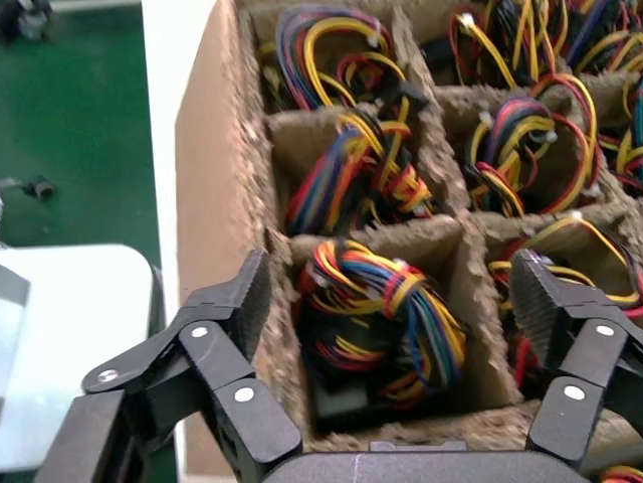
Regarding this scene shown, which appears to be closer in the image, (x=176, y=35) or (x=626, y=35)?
(x=626, y=35)

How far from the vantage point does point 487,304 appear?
194 mm

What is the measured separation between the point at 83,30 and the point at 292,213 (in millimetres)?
1753

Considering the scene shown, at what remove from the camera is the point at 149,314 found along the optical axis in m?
0.96

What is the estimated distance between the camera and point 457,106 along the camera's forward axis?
0.24 m

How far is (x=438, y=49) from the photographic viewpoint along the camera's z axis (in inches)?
10.66

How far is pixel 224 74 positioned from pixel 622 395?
218mm

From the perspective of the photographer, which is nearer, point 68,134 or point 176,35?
point 176,35

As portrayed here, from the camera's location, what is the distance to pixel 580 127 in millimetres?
227

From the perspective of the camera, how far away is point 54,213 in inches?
52.13

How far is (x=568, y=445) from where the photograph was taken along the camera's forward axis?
69 millimetres

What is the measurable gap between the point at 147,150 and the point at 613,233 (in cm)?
142.0

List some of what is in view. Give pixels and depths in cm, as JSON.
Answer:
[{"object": "power supply", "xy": [378, 322], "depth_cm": 20.4}]

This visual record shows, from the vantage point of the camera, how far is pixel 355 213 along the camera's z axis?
222mm

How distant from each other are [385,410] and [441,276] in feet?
0.25

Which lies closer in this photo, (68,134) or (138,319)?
(138,319)

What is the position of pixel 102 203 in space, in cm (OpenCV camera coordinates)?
(-63.7, -11.0, 134.2)

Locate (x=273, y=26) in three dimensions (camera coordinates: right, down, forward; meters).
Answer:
(-0.028, -0.128, 0.265)
